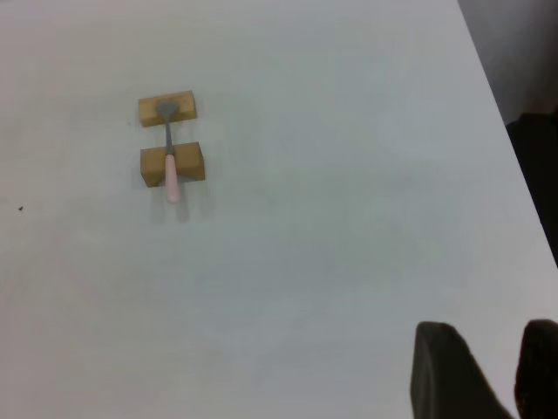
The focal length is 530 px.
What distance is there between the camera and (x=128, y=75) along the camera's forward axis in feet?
2.06

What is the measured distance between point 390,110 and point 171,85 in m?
0.25

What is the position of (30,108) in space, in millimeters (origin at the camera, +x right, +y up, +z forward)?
(-277, 119, 607)

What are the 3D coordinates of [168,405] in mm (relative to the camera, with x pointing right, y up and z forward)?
(-89, -161, 449)

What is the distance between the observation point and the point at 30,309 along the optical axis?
49.0 centimetres

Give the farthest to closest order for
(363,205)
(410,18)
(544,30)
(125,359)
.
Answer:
(544,30)
(410,18)
(363,205)
(125,359)

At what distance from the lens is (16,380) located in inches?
18.10

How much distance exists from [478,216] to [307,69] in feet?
0.85

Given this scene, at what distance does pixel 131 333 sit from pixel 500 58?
924mm

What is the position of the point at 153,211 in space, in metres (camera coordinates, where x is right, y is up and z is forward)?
(-0.123, 0.002, 0.539)

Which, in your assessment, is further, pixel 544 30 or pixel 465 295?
pixel 544 30

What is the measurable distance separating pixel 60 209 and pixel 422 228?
0.36 meters

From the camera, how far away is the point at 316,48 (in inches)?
25.43

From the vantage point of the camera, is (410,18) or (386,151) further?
(410,18)

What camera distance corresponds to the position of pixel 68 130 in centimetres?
59.1

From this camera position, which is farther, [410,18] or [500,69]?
[500,69]

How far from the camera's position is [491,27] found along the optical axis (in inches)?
39.16

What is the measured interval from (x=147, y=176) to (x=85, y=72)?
182 millimetres

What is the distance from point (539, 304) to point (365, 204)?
0.594 feet

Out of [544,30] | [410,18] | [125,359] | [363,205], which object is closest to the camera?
[125,359]

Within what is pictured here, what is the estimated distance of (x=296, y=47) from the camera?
0.65 m

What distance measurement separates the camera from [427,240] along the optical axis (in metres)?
0.52

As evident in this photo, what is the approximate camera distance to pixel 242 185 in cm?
55.3
